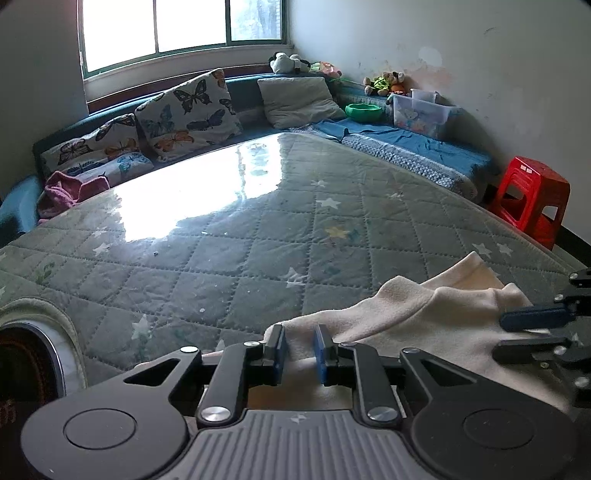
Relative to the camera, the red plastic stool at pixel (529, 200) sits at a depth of 98.7 centimeters.
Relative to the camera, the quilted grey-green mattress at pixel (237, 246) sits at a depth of 26.9 centimeters.
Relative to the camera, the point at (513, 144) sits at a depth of 134.4 centimeters.
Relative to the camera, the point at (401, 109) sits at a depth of 168.6 centimeters.
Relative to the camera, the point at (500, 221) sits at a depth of 31.3 centimeters.
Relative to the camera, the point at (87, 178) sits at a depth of 109.5 centimeters.
